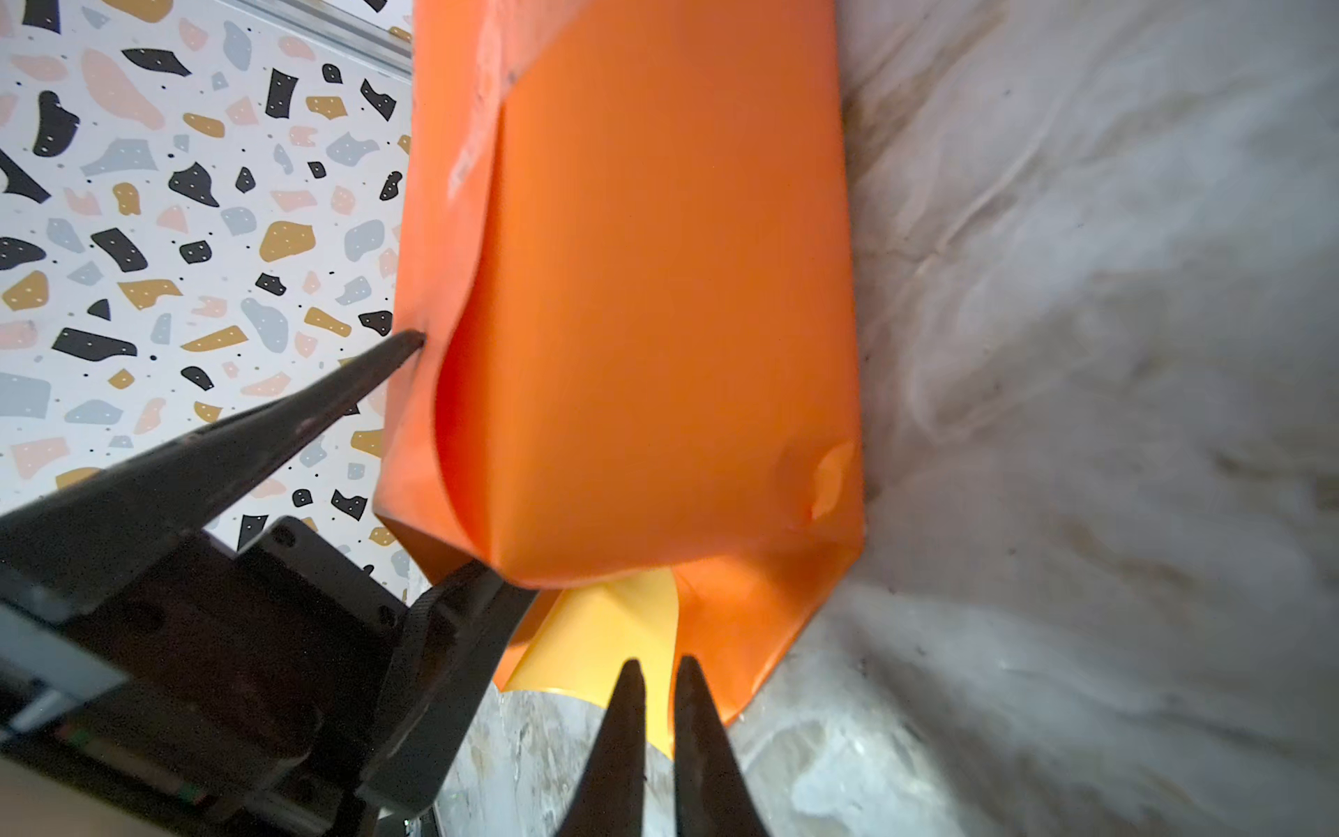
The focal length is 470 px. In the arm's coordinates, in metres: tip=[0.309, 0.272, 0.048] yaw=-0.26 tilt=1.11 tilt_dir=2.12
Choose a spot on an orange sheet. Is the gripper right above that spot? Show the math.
Orange sheet: at (694, 228)
Spot straight below the gripper: (770, 658)
Error right in the picture ≈ 0.035 m, ignoring height (the point only appears left of the landing spot because of the viewpoint)
Error up in the picture ≈ 0.070 m
Picture right, in the arm's axes = (cos(yaw), sin(yaw)) = (cos(-0.26), sin(-0.26)) = (0.966, -0.257)
Picture up, in the arm's axes = (-sin(yaw), cos(yaw)) = (0.257, 0.966)
Move = error right * picture right + error up * picture up = 0.035 * (0.966, -0.257) + 0.070 * (0.257, 0.966) = (0.052, 0.059) m
Target = tip + move = (0.309, 0.272) + (0.052, 0.059) = (0.361, 0.331) m
Distance to move = sqrt(0.052^2 + 0.059^2) = 0.079 m
Lined up (within 0.02 m)? 0.079 >= 0.02, so no
